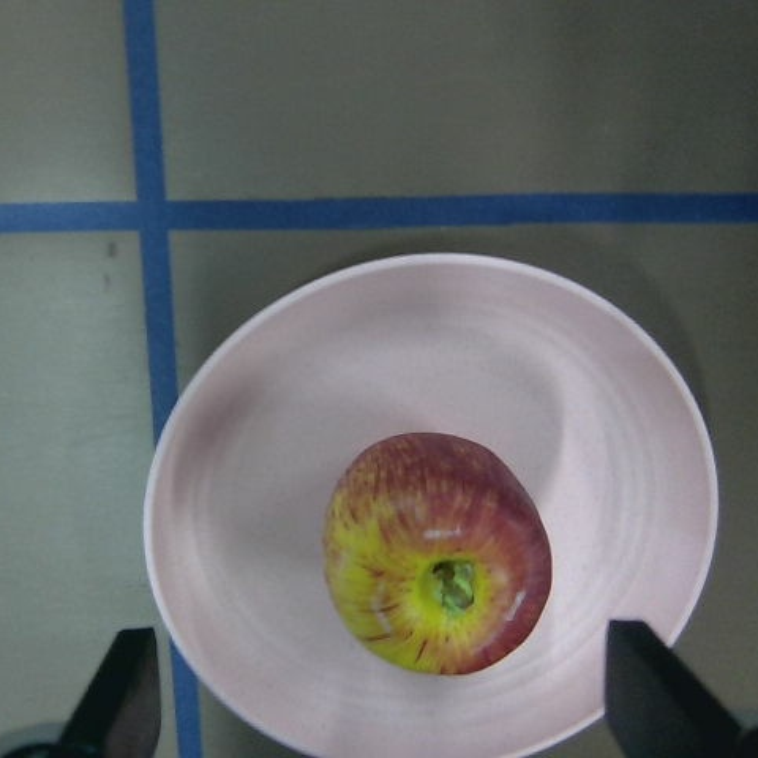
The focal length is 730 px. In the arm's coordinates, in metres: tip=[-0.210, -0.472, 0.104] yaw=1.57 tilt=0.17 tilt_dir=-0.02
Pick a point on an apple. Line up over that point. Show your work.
Apple: at (438, 559)
Going straight down, the gripper lands at: (362, 530)
Gap right in the picture ≈ 0.021 m
Gap up in the picture ≈ -0.007 m
Picture right, in the arm's axes = (cos(yaw), sin(yaw)) = (cos(1.57), sin(1.57)) = (0.001, 1.000)
Picture up, in the arm's axes = (-sin(yaw), cos(yaw)) = (-1.000, 0.001)
Move = gap right * picture right + gap up * picture up = 0.021 * (0.001, 1.000) + (-0.007) * (-1.000, 0.001) = (0.007, 0.021) m
New position = tip + move = (-0.210, -0.472) + (0.007, 0.021) = (-0.203, -0.451) m
Length of the move = sqrt(0.007^2 + 0.021^2) = 0.022 m
Lined up before moving (within 0.02 m)? 0.022 >= 0.02, so no
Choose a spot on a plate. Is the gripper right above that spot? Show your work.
Plate: at (491, 351)
Going straight down, the gripper lands at: (362, 530)
Gap right in the picture ≈ 0.048 m
Gap up in the picture ≈ 0.038 m
Picture right, in the arm's axes = (cos(yaw), sin(yaw)) = (cos(1.57), sin(1.57)) = (0.001, 1.000)
Picture up, in the arm's axes = (-sin(yaw), cos(yaw)) = (-1.000, 0.001)
Move = gap right * picture right + gap up * picture up = 0.048 * (0.001, 1.000) + 0.038 * (-1.000, 0.001) = (-0.038, 0.048) m
New position = tip + move = (-0.210, -0.472) + (-0.038, 0.048) = (-0.248, -0.424) m
Length of the move = sqrt((-0.038)^2 + 0.048^2) = 0.061 m
Lined up (within 0.02 m)? 0.061 >= 0.02, so no
